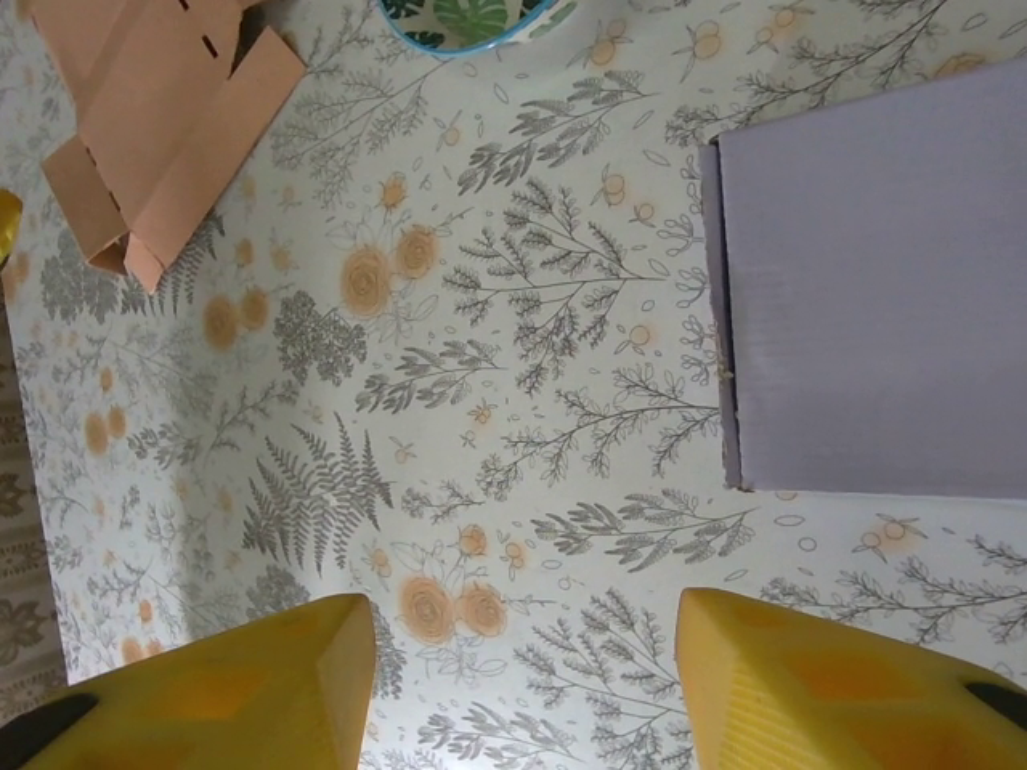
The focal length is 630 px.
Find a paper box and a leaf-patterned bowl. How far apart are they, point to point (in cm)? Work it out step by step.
Paper box: at (868, 220), depth ≈ 20.4 cm
Leaf-patterned bowl: at (443, 28), depth ≈ 28.4 cm
Gap across the image ≈ 18.5 cm
Depth gap = 28.4 − 20.4 = 8.0 cm
Straight-line distance = √(gap across the image² + depth gap²) = √(18.5² + 8.0²) = 20.2 cm
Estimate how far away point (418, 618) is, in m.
0.367
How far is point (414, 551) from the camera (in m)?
0.365
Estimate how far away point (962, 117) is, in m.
0.189
